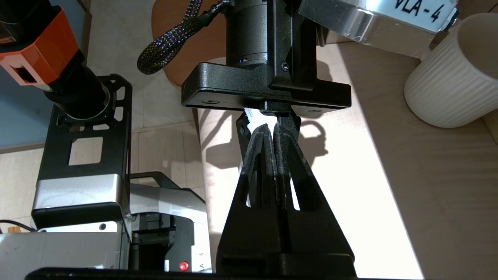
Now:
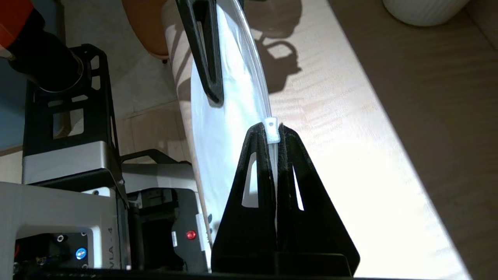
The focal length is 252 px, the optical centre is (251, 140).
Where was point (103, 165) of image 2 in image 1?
[114, 199]
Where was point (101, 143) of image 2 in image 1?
[115, 176]
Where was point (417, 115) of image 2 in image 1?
[427, 215]
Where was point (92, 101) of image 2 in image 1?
[112, 131]
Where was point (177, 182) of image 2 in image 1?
[177, 210]
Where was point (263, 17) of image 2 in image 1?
hidden
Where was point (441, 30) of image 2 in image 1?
[455, 131]
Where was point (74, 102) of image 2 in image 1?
[95, 130]
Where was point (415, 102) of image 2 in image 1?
[427, 201]
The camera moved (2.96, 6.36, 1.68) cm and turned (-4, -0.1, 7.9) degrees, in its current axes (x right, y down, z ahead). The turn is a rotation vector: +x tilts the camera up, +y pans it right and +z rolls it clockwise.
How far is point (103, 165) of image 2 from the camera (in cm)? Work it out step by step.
Match in image 1: (114, 199)
Lens distortion: small
Corrected for the turn = (114, 199) rotated by (4, 0.1, -7.9) degrees = (125, 199)
Parallax in y = 199 - 165 = 34 px
Pixels from centre = 199 - 140 = 59 px
Depth = (focal length * move down - pixels from centre * move ahead) / parallax = (252 * 6.36 - 59 * 1.68) / 34 = (1602.72 - 99.12) / 34 = 1503.6 / 34 = 44.2 cm
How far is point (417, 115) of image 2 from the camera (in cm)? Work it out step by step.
Match in image 1: (427, 215)
Lens distortion: small
Corrected for the turn = (427, 215) rotated by (4, 0.1, -7.9) degrees = (432, 172)
Parallax in y = 172 - 115 = 57 px
Pixels from centre = 172 - 140 = 32 px
Depth = (focal length * move down - pixels from centre * move ahead) / parallax = (252 * 6.36 - 32 * 1.68) / 57 = (1602.72 - 53.76) / 57 = 1548.96 / 57 = 27.2 cm
